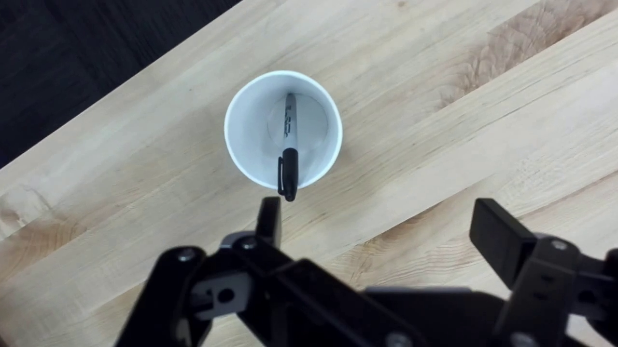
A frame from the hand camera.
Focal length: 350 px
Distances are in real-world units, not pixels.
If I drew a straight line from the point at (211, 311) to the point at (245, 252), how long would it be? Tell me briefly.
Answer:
The distance is about 0.023 m.
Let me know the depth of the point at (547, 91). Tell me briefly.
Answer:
The camera is 0.346 m from the point at (547, 91).
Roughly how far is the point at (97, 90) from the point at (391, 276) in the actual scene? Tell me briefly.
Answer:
roughly 1.280 m
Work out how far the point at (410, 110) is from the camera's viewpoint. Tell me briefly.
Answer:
0.358 m, roughly.
